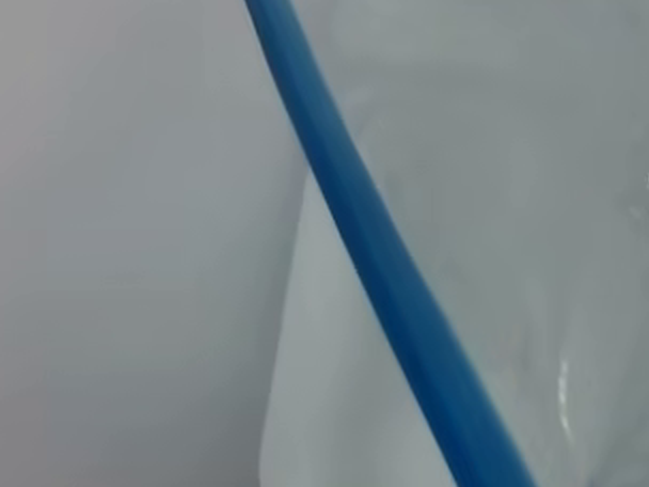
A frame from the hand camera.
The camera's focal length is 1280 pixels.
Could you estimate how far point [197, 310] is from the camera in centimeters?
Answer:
86.9 centimetres.
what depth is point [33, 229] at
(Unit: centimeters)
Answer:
82.7 centimetres.
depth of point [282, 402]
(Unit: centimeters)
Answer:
78.2 centimetres.
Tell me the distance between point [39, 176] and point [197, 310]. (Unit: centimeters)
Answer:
13.5 centimetres.
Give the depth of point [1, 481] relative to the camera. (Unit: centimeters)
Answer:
88.1 centimetres.
